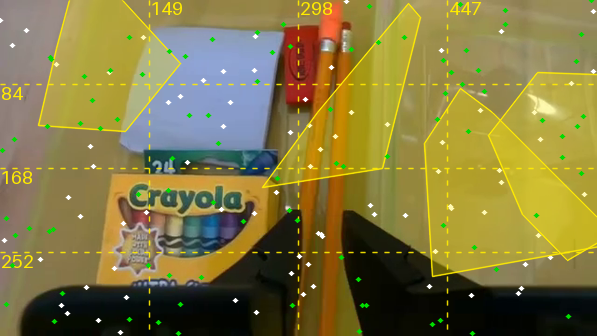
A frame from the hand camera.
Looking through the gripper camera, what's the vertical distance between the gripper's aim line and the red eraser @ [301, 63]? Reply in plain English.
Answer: Should be 53 millimeters up.
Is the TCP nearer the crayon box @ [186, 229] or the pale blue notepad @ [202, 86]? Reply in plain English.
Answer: The answer is the crayon box.
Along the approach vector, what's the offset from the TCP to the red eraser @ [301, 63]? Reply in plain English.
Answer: Close to 74 millimeters.
